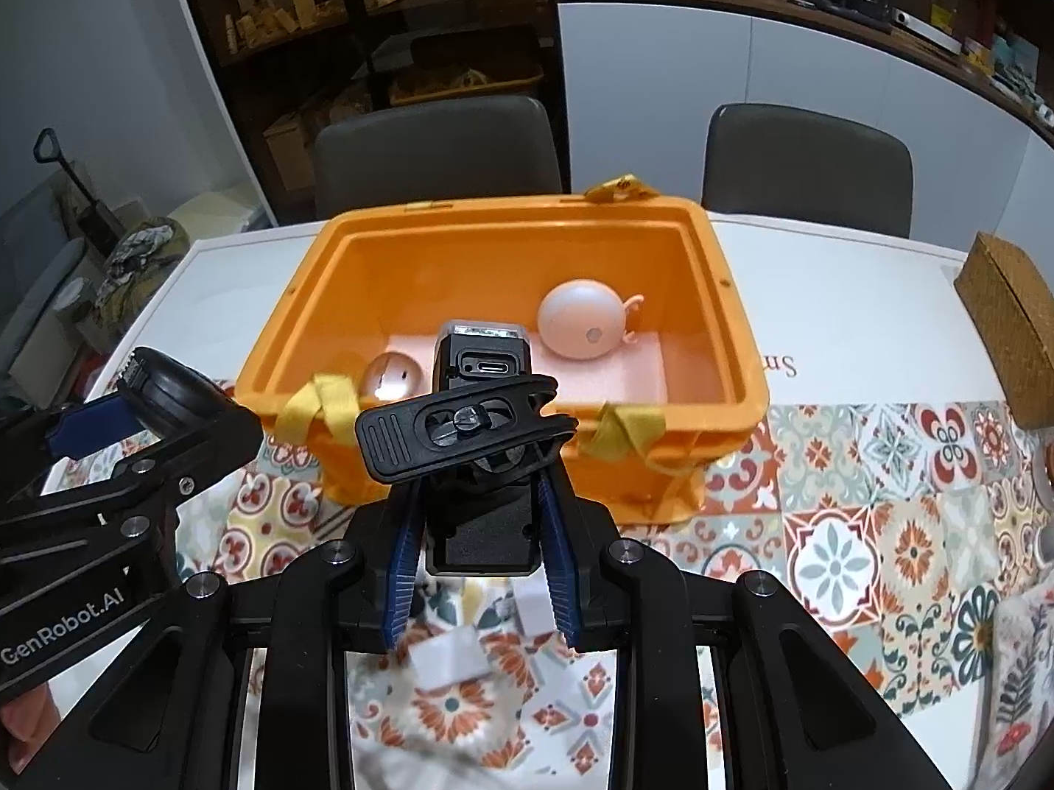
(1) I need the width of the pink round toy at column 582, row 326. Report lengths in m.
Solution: 0.073 m
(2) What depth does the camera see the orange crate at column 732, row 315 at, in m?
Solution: 0.224 m
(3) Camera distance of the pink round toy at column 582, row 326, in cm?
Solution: 34.6 cm
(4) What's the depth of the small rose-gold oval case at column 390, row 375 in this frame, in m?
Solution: 0.367 m
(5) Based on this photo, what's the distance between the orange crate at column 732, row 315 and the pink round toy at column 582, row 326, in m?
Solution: 0.136 m
